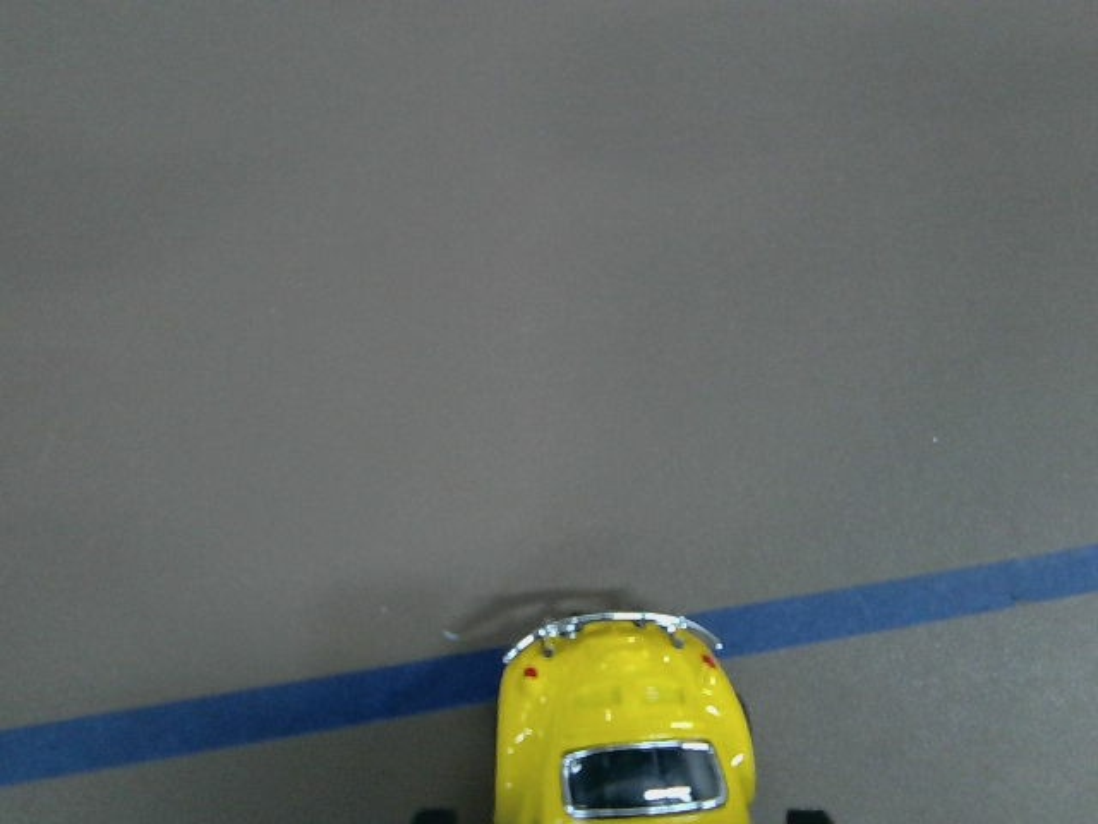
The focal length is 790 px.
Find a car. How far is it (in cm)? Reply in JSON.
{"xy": [623, 716], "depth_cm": 12.7}
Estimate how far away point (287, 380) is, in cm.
16.3
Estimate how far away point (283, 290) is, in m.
0.166
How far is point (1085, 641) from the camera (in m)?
0.173
